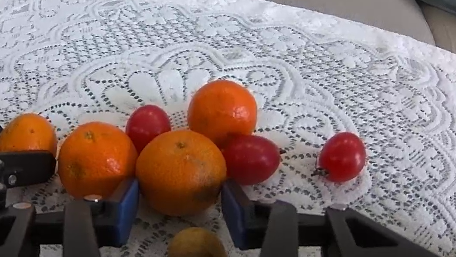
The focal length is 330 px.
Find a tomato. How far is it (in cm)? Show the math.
Position in the image: (250, 159)
Edge pixels: (247, 136), (258, 183)
Size in pixels = sqrt((258 - 247)^2 + (183 - 136)^2) = 48 px
Physical size: about 2.7 cm
Distance = focal length * physical size / size in pixels = 330 * 2.7 / 48 = 18.6 cm
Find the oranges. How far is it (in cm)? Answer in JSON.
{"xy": [180, 172], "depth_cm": 14.4}
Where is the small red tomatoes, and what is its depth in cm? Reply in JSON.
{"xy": [342, 157], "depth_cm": 17.6}
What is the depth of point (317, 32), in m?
0.35
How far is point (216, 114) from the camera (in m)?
0.19
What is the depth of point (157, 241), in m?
0.16
